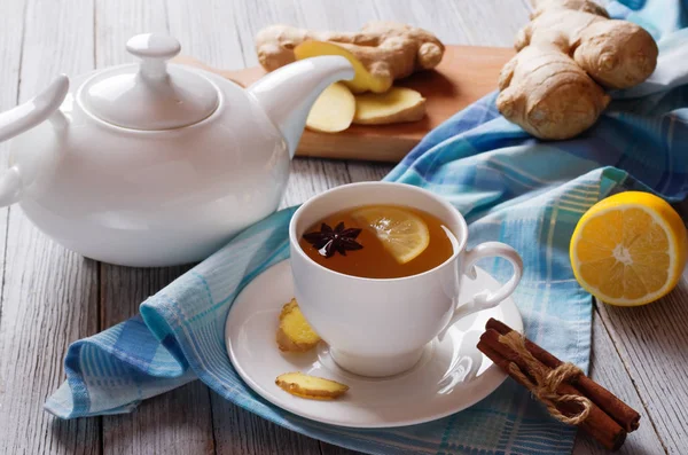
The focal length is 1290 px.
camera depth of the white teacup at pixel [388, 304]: 23.5 in
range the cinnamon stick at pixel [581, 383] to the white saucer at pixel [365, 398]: 4.3 in
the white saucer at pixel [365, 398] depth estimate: 24.4 in
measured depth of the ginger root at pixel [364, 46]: 37.6 in
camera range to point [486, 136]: 34.0 in
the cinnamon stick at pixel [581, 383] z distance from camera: 25.0 in
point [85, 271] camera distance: 29.0 in
